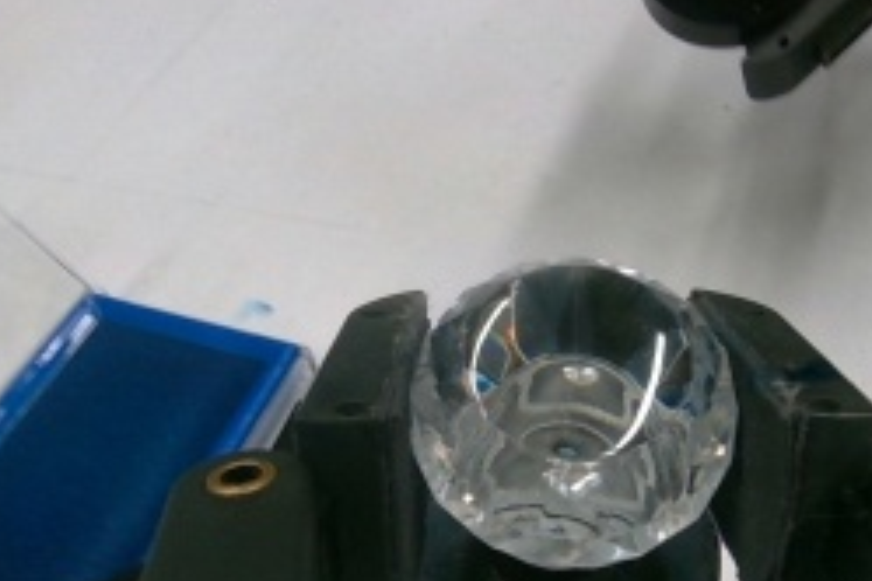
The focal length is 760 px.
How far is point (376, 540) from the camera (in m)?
0.084
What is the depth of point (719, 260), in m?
0.274
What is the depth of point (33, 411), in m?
0.235
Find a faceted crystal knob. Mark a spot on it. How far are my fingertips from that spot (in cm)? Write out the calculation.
Where the fingertips would meet: at (553, 374), depth ≈ 10.8 cm
Faceted crystal knob: at (541, 481), depth ≈ 9.3 cm
Ahead = object depth - fingertip depth = 9.3 - 10.8 = -1.5 cm
Right of the fingertips ≈ -0.2 cm
Down from the fingertips ≈ 1.4 cm
Straight-line distance = sqrt(ahead^2 + right^2 + down^2) = sqrt((-1.5)^2 + (-0.2)^2 + 1.4^2) = 2.1 cm
